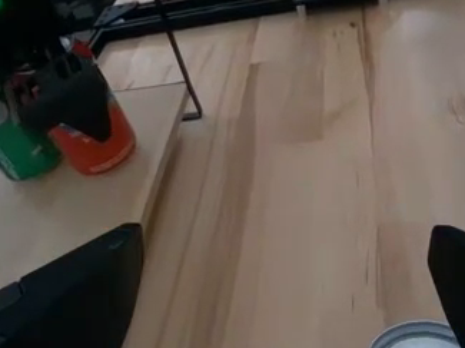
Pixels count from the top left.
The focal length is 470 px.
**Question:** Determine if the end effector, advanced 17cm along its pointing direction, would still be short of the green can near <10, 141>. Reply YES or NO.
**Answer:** YES.

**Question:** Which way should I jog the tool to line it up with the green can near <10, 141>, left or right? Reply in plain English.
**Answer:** The side of the gripper that the green can near <10, 141> is on is the left.

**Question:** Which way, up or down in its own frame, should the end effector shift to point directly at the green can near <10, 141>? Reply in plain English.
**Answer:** To aim directly at the green can near <10, 141>, the end effector must shift, in its own frame, down.

